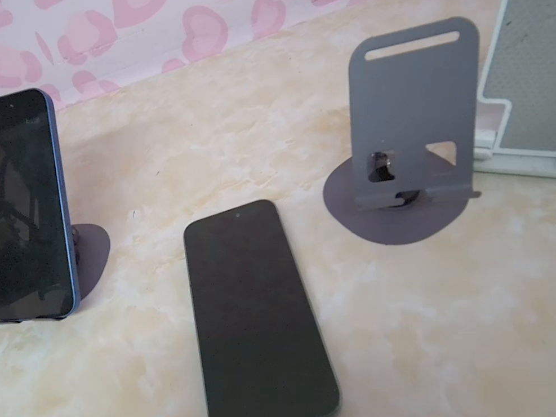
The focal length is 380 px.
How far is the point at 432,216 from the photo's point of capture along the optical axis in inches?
10.65

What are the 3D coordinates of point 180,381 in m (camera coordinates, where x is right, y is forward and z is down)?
(-0.058, 0.213, 0.098)

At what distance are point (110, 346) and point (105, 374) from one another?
0.71 inches

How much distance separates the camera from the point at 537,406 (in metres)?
0.196

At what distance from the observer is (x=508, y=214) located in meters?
0.266

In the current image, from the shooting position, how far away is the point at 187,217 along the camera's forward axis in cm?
29.9

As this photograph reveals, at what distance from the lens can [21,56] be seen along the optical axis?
17.05 inches

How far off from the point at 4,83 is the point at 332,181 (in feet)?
1.440

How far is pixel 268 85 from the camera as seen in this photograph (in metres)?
0.399

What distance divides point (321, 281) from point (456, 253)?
76 mm

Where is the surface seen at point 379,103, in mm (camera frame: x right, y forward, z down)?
(49, 227, -50)

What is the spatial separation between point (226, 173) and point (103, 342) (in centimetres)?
16.3

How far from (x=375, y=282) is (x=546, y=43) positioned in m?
0.148

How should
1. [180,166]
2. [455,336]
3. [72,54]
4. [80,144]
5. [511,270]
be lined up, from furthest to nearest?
[72,54]
[80,144]
[180,166]
[511,270]
[455,336]

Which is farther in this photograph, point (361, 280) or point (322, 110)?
point (322, 110)

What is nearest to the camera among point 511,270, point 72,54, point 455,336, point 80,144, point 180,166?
point 455,336

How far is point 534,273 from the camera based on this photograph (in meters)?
0.240

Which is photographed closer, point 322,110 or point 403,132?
point 403,132

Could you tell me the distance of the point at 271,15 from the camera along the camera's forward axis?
48.6cm

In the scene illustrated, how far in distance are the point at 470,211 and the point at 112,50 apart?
1.362ft

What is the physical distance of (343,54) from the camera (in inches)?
16.15

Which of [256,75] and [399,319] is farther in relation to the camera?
[256,75]

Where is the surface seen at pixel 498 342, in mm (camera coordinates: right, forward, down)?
(106, 216, 65)
